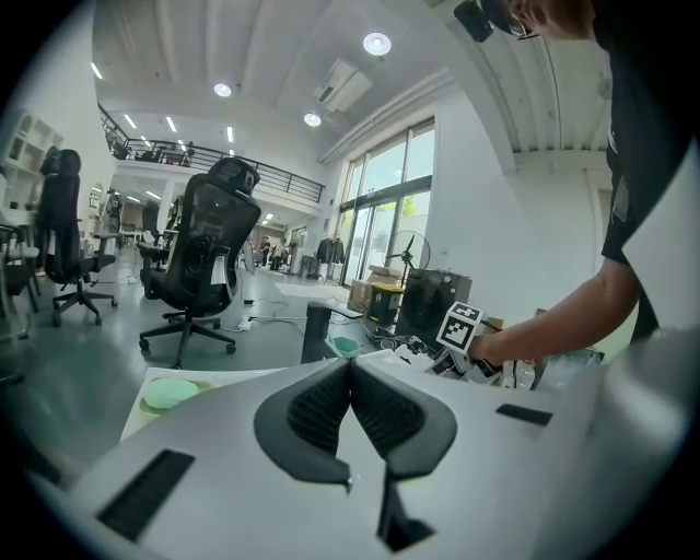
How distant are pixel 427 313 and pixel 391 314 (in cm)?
76.9

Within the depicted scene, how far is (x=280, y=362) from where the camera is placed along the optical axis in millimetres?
1066

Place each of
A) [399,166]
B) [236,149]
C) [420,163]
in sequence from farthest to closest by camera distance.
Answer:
[236,149] → [399,166] → [420,163]

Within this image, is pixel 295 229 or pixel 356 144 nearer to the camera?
pixel 356 144

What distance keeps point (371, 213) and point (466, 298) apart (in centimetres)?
365.8

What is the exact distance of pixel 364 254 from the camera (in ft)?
15.286

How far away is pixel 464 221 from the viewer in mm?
2207

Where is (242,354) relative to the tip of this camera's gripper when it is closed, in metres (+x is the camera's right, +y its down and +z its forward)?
(-0.776, 0.483, 0.894)

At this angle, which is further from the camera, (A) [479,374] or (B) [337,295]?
(B) [337,295]

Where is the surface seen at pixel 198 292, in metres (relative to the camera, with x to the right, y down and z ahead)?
(-0.797, 0.067, 0.695)

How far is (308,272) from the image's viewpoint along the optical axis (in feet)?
21.243

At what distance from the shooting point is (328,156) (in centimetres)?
612.6

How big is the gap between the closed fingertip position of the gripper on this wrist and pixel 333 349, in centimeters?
18.5

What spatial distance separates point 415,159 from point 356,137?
2.759 m

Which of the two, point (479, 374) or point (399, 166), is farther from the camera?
point (399, 166)

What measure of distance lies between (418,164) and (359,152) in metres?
3.056

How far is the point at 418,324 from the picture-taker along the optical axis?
181.8 centimetres

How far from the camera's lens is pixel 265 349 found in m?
1.165

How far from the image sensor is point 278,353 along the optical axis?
116.4cm

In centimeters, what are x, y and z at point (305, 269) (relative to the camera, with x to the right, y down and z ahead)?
(-176.3, -41.3, 647.2)

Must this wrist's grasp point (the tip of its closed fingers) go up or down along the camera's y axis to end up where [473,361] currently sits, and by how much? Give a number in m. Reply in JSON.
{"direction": "down", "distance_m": 0.106}

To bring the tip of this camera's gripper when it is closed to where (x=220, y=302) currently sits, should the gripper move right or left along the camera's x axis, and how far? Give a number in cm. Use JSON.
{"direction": "left", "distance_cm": 80.9}

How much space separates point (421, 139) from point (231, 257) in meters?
4.962

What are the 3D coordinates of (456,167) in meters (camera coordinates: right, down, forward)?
(1.866, -1.964, 2.279)

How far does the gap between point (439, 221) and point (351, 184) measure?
14.749 feet

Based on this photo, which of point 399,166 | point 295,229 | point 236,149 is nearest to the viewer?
point 399,166

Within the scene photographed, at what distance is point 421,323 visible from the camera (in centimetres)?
178.9
